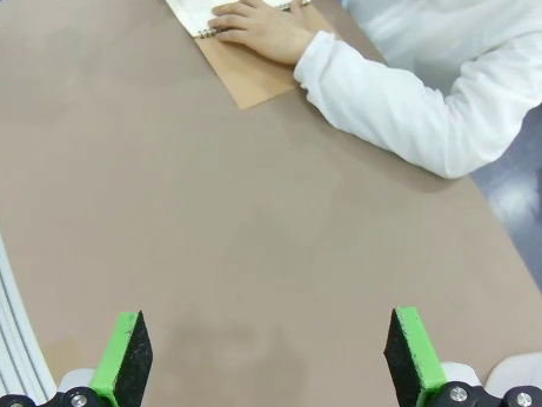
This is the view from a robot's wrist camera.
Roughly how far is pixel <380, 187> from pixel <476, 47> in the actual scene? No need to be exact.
The distance separating pixel <380, 187> and pixel <476, 47> is roughly 25 cm.
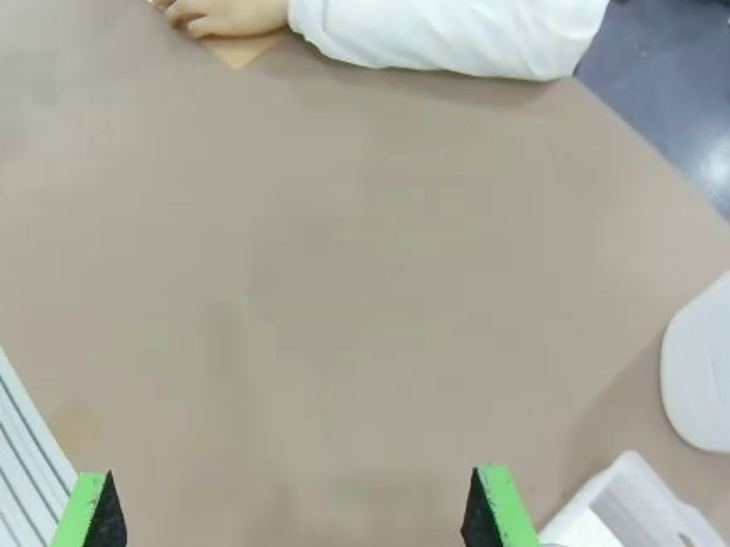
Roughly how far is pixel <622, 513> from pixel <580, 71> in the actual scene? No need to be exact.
The distance separating pixel <622, 513> and pixel <580, 71> is roughly 157 cm.
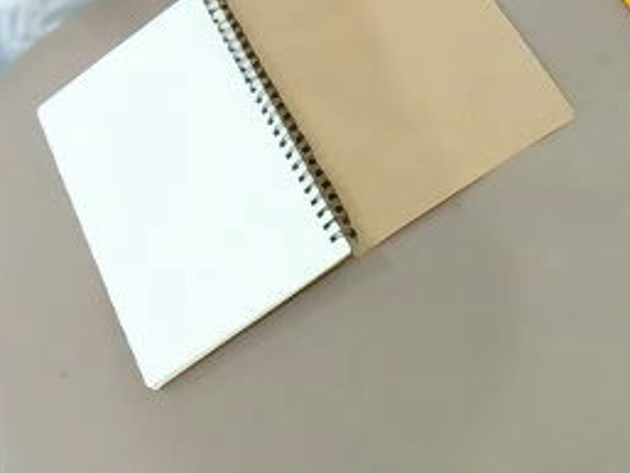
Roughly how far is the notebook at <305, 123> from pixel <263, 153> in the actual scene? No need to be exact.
The distance separating the notebook at <305, 123> and pixel <263, 153> is roughly 3 cm.
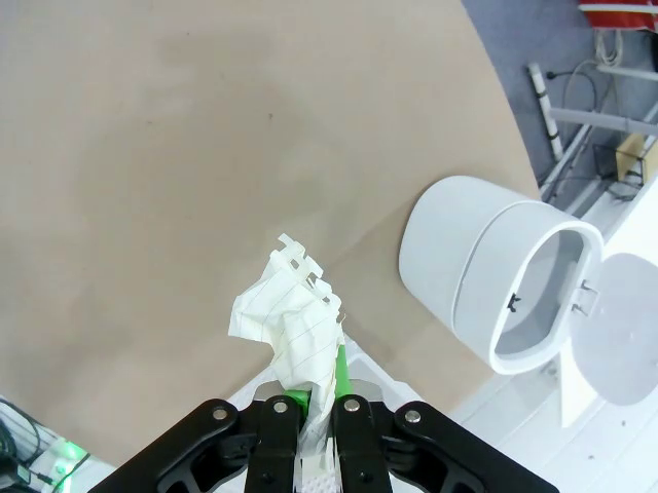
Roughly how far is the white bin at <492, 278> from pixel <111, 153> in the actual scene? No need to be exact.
The distance separating the white bin at <492, 278> and pixel <111, 153> is roughly 28 cm.
